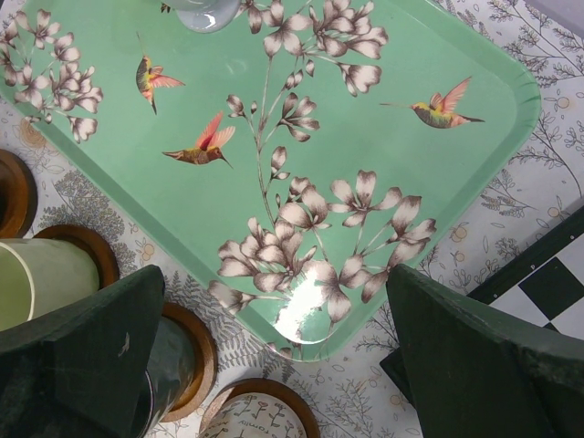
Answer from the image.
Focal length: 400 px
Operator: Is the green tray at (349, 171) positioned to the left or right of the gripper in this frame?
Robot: Right.
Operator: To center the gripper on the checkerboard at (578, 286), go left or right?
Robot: Right.
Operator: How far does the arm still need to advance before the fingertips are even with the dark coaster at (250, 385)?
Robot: 0.03 metres.
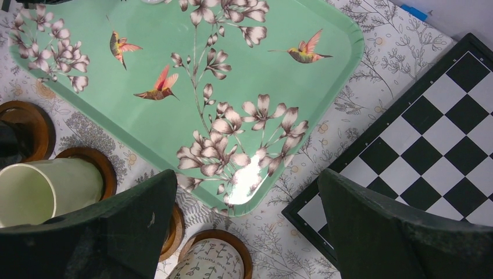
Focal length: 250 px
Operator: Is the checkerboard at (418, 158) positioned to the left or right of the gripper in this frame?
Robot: Right.
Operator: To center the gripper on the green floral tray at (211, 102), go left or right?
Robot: Left.
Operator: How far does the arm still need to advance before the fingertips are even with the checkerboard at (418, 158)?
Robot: 0.10 metres.
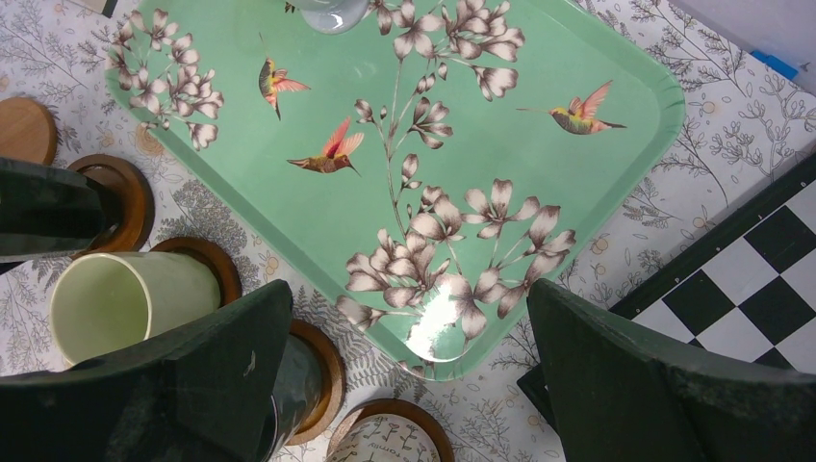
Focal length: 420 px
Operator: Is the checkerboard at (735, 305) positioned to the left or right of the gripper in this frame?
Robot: Right.
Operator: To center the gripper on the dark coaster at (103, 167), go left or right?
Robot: Left.
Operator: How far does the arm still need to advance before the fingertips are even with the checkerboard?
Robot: 0.07 metres.
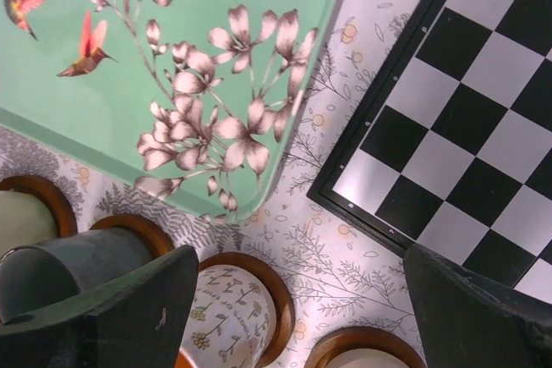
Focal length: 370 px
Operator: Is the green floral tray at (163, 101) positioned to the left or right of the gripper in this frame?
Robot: Left.
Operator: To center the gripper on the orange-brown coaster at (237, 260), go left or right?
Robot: Left.
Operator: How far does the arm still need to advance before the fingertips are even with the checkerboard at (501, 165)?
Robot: 0.09 metres.
